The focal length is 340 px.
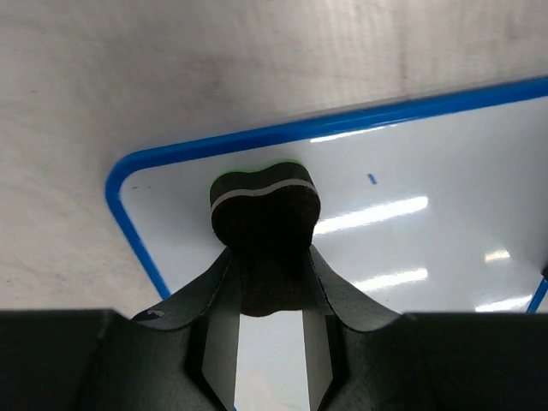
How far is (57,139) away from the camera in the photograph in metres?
0.120

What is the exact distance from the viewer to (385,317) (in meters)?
0.069

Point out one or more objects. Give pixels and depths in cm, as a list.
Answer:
- eraser (264, 202): 12.3 cm

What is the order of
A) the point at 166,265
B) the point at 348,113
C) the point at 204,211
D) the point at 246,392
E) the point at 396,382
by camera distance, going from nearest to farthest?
the point at 396,382 → the point at 348,113 → the point at 204,211 → the point at 166,265 → the point at 246,392

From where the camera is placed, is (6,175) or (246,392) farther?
(246,392)

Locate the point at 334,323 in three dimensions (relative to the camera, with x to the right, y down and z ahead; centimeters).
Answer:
(1.1, 2.1, 6.4)

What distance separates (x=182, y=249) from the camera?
0.526 ft

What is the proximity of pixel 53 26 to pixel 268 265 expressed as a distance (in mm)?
108

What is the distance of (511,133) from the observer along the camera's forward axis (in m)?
0.129

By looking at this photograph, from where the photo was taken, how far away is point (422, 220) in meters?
0.154

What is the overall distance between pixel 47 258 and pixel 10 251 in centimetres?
1.5

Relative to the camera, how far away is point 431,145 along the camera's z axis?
131 millimetres

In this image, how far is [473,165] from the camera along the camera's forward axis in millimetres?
137

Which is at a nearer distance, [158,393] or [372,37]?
[158,393]

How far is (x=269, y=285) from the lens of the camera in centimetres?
14.4

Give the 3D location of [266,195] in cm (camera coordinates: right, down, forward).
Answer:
(-0.3, -0.5, 12.2)

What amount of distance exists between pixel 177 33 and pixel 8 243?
122 millimetres
